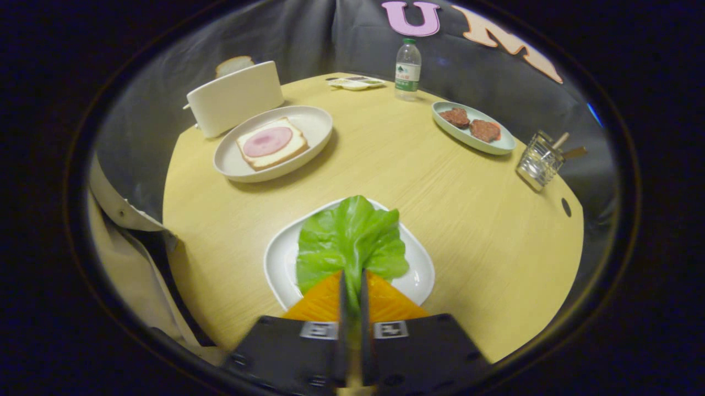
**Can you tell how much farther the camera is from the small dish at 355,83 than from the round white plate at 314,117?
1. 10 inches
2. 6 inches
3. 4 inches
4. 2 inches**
2

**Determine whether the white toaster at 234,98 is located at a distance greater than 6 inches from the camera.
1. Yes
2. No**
1

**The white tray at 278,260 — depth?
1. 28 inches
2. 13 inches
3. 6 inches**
3

